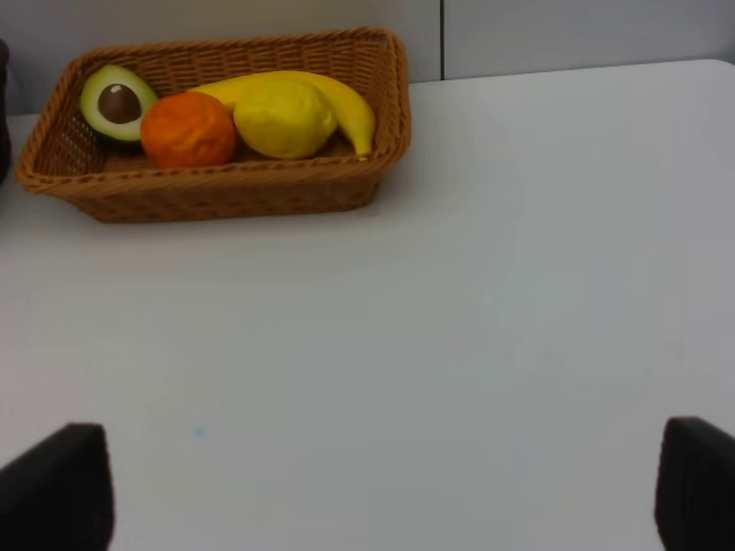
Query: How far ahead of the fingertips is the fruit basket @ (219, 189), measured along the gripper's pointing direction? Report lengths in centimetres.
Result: Around 39.5 centimetres forward.
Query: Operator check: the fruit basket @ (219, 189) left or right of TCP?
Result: Confirmed: left.
